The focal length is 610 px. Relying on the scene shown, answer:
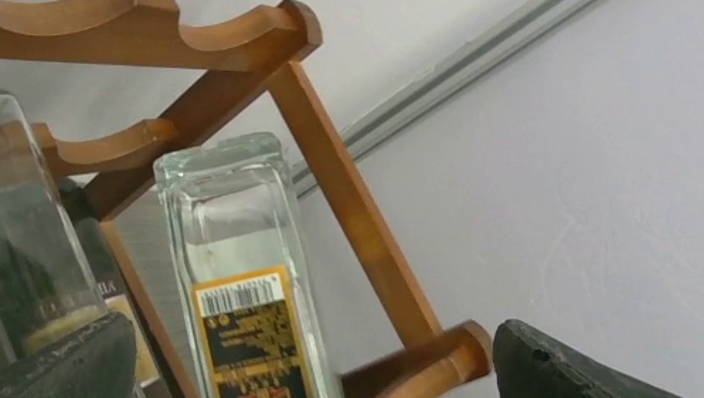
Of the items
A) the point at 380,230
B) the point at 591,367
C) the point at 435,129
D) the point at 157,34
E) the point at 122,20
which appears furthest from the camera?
the point at 435,129

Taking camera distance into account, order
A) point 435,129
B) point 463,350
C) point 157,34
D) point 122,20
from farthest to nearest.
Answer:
1. point 435,129
2. point 463,350
3. point 157,34
4. point 122,20

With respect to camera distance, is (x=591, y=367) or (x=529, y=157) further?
(x=529, y=157)

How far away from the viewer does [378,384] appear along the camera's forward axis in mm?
338

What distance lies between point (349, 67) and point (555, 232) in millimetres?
239

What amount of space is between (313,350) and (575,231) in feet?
1.173

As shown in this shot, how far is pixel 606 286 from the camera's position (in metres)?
0.535

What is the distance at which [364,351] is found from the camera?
0.651 meters

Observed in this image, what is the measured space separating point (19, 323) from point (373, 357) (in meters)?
0.462

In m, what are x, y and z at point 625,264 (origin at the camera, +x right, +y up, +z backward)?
(0.233, -0.056, -0.529)

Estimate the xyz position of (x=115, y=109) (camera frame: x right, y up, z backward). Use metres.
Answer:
(-0.183, 0.068, -0.471)

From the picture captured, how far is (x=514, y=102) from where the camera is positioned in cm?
59.6

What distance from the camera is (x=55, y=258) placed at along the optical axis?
246 mm

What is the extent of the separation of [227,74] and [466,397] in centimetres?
39.5

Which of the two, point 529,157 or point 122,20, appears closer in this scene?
point 122,20

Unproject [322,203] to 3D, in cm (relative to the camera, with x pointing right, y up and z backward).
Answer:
(-3.5, -0.6, -70.5)

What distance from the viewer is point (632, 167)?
0.534 metres

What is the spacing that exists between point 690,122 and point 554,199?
12.1cm

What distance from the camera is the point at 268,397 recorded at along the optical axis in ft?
0.865

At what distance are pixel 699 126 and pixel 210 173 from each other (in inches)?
16.33

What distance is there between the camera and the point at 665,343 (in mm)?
506

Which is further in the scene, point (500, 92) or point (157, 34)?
point (500, 92)

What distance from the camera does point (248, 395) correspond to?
0.264 m
